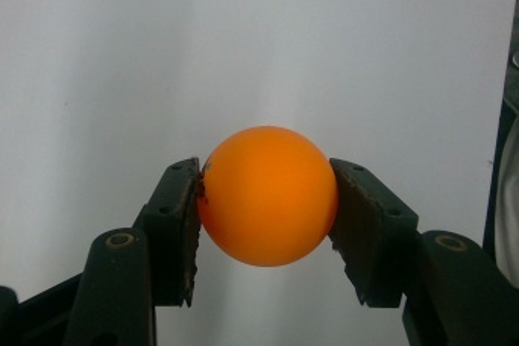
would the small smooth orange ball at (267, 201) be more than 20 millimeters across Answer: yes
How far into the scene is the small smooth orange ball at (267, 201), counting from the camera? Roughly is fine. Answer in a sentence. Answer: From the viewpoint of this photo, the small smooth orange ball at (267, 201) is 7 centimeters away.
